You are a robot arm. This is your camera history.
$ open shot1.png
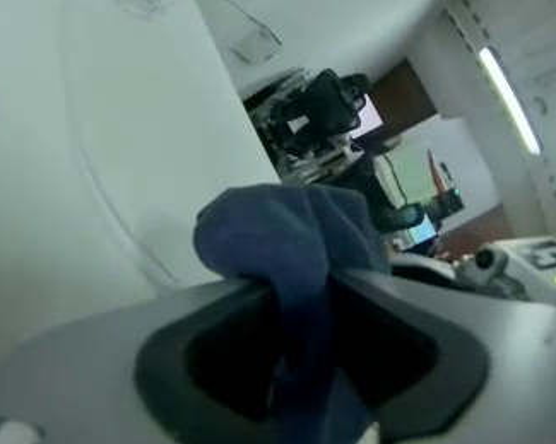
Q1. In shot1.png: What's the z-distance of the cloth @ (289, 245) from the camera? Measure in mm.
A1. The depth is 109 mm.

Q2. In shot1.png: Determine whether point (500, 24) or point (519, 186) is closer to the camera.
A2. The nearer one is point (500, 24).

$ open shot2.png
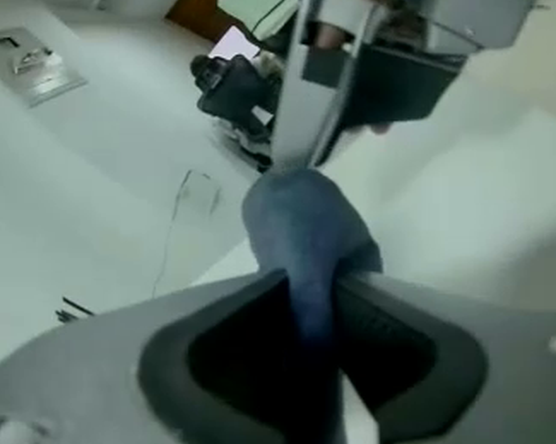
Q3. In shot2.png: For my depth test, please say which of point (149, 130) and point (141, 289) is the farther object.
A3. I think point (149, 130).

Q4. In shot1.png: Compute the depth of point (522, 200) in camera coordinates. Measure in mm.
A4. 2835 mm or so.

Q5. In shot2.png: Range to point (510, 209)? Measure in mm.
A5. Roughly 155 mm from the viewpoint.

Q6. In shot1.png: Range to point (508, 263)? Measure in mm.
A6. Somewhere near 164 mm.

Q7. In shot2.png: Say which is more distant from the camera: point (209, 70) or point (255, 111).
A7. Point (255, 111) is further.

